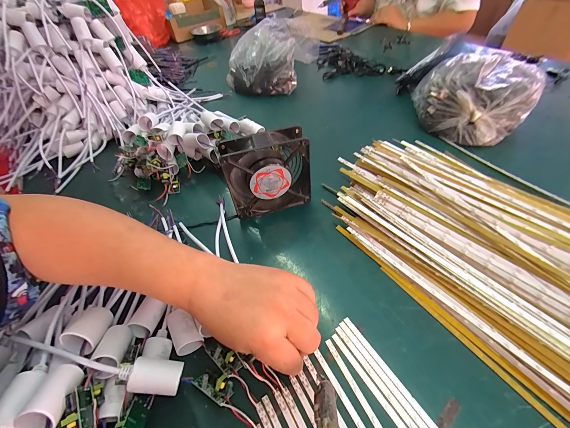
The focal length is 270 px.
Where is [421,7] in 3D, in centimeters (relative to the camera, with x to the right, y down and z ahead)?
(52.8, -79.8, 103.0)

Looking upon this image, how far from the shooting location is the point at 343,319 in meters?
0.301

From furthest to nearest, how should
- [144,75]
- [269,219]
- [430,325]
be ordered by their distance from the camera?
[144,75] → [269,219] → [430,325]

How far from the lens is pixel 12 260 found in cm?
23.9

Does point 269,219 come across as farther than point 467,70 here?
No

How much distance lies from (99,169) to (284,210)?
421 millimetres

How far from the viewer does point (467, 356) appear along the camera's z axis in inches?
10.55

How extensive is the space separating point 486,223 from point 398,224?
96 mm

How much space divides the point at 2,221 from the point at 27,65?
525 millimetres

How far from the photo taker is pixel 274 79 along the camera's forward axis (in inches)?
26.86

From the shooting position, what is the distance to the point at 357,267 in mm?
345

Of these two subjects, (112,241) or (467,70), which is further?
(467,70)

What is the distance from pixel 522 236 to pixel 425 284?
4.61 inches

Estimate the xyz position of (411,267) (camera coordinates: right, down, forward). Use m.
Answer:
(0.153, 0.066, 0.324)

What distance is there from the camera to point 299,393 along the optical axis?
0.847ft

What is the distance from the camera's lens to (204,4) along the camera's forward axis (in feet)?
4.204

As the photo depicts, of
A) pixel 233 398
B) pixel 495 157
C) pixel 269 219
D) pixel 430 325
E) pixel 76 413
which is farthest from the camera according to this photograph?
pixel 495 157

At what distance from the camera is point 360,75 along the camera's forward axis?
2.472ft

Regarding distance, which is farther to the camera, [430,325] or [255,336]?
[430,325]

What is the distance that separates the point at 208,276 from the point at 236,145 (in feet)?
0.629

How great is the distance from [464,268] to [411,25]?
3.549 feet

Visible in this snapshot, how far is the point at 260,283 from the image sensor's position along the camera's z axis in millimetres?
242

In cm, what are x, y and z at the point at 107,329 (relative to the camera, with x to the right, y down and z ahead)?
(-18.8, 12.2, 28.1)
